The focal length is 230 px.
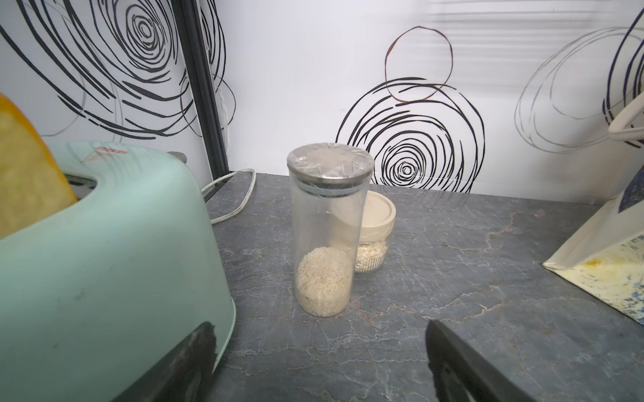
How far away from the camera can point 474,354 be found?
73mm

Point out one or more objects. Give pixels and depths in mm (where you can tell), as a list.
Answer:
- toaster [105, 261]: 94 mm
- tall jar [326, 240]

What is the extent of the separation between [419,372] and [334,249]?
0.127 metres

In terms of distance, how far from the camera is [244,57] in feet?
1.489

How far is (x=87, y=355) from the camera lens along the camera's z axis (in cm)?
9.1

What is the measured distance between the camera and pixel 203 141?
492 mm

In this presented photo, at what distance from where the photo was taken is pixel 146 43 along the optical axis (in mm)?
343

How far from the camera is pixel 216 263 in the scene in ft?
0.580

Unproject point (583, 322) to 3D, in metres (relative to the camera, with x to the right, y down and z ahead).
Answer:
(0.283, 0.120, 0.241)

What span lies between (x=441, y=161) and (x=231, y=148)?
483mm

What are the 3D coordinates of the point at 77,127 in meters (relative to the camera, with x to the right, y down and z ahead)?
(-0.288, -0.084, 0.266)

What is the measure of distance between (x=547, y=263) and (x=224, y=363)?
1.338 ft

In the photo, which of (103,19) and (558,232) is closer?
(103,19)

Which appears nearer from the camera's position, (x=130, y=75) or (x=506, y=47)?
(x=130, y=75)

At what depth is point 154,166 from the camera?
5.29 inches

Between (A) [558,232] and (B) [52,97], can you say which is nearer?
(B) [52,97]

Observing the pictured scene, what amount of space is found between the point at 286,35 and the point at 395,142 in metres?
0.295

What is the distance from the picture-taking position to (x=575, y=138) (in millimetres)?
433
